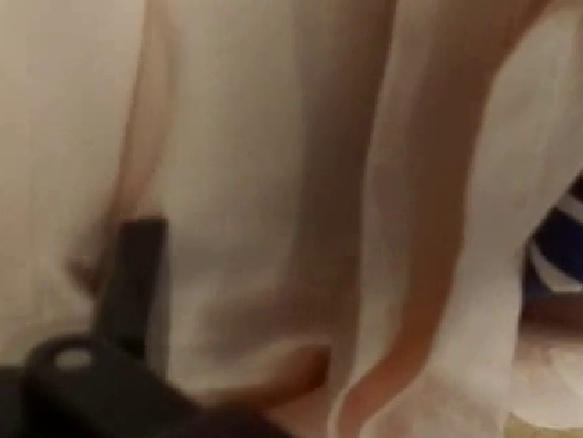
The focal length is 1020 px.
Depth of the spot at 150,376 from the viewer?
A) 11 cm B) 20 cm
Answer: A)
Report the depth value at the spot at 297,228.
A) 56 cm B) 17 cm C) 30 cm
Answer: B)
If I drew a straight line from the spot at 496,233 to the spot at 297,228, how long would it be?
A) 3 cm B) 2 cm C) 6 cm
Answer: A)
